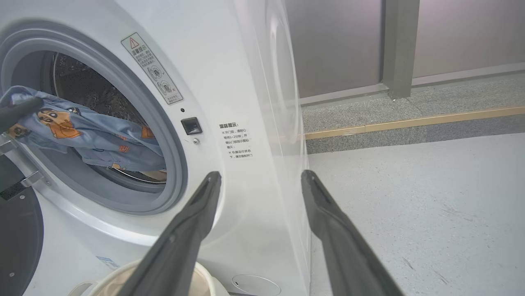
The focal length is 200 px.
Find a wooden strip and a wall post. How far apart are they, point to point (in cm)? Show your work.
Wooden strip: at (411, 122), depth: about 83.2 cm
Wall post: at (400, 45), depth: about 89.5 cm
Difference in the image plane: about 35.6 cm
Depth difference = 89.5 - 83.2 = 6.3 cm
Straight-line distance = sqrt(difference in the image plane^2 + depth difference^2) = sqrt(35.6^2 + 6.3^2) = 36.2 cm
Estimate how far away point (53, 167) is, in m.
0.384
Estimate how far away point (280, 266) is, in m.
0.374
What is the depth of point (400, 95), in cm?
100.3
